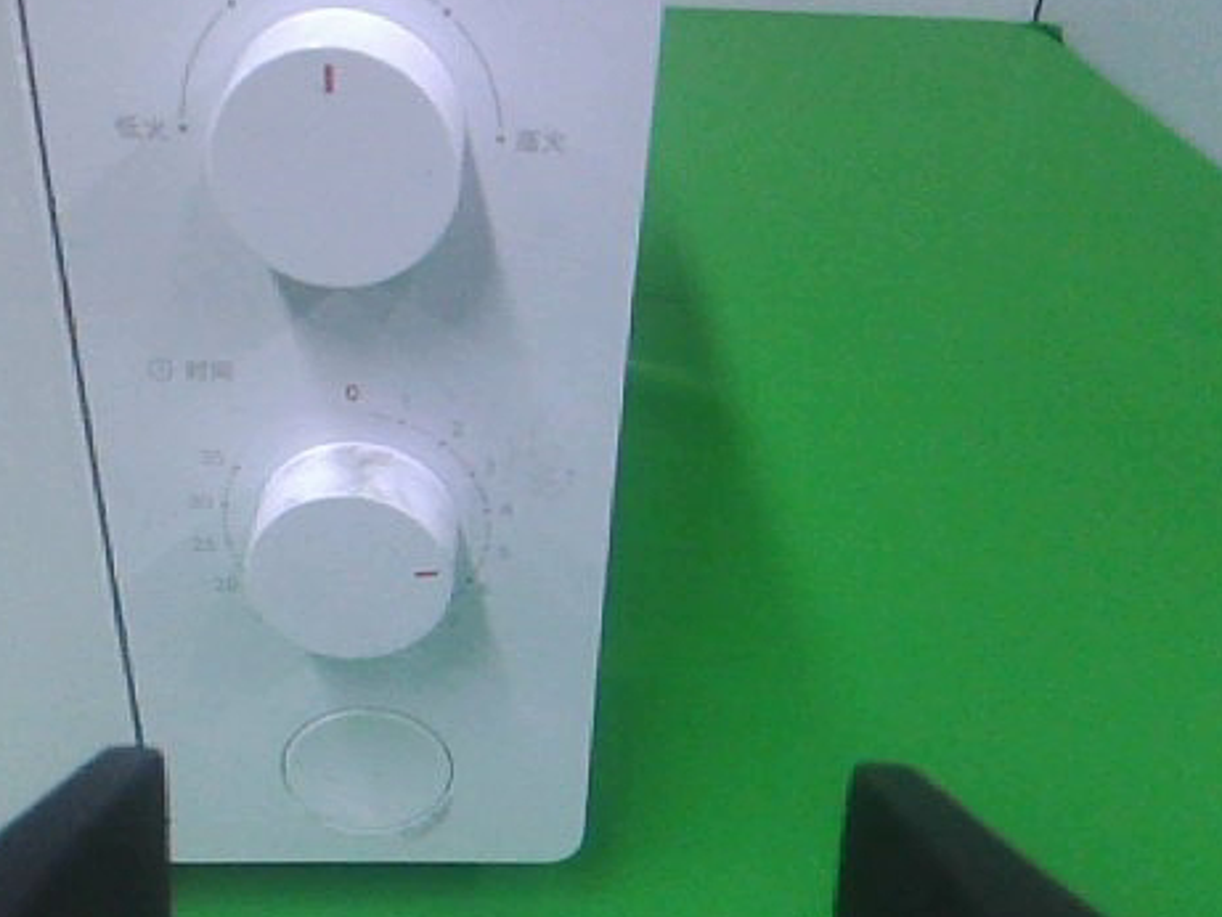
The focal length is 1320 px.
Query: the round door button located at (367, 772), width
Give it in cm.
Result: 3.4 centimetres
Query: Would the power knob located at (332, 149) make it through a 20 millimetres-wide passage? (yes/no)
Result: no
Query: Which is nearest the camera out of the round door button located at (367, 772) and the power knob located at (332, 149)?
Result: the power knob
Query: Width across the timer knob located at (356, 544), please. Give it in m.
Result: 0.036 metres
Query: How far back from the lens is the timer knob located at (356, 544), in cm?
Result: 22.6 centimetres
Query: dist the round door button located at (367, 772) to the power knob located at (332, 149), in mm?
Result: 137 millimetres
